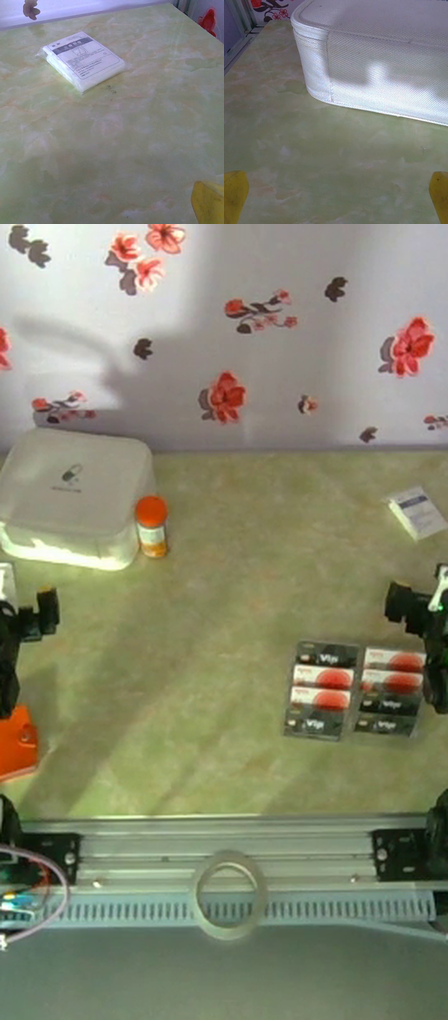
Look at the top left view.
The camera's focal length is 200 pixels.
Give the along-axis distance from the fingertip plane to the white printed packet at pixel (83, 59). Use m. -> 0.184
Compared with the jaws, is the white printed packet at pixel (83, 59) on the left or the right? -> left
